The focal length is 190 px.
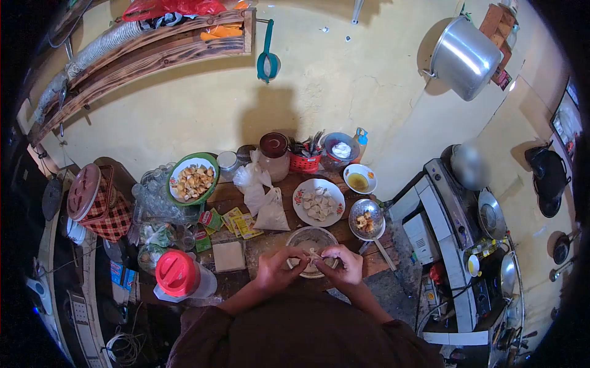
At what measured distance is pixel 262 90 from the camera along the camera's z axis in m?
0.57

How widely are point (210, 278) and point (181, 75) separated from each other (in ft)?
2.17

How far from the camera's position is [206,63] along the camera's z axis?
435 millimetres

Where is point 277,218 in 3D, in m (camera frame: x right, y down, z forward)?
(-0.077, 0.141, 0.667)

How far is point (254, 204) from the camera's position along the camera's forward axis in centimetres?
70.3

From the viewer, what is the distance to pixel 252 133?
0.71m

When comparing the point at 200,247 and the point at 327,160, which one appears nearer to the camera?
the point at 200,247

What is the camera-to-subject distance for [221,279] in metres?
0.57

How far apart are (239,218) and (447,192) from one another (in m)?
1.35

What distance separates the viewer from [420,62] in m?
0.53

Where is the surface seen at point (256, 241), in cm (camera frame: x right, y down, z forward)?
(-16.0, 23.5, 67.3)

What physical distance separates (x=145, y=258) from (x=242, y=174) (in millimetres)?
529

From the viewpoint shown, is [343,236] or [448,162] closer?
[343,236]

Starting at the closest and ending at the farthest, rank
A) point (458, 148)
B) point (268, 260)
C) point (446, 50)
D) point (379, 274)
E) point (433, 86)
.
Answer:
point (268, 260) → point (446, 50) → point (433, 86) → point (458, 148) → point (379, 274)

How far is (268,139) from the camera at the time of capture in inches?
26.96

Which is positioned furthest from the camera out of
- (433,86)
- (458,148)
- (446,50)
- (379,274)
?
(379,274)

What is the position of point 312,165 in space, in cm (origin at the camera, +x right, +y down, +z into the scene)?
(6.1, -6.3, 83.7)

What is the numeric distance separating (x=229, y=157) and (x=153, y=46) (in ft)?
1.77

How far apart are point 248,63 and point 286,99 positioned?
19.7cm

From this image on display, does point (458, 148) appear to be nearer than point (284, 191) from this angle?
No

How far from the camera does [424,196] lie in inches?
49.43

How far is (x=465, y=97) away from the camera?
0.44 m

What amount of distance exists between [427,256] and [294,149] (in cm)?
156.8
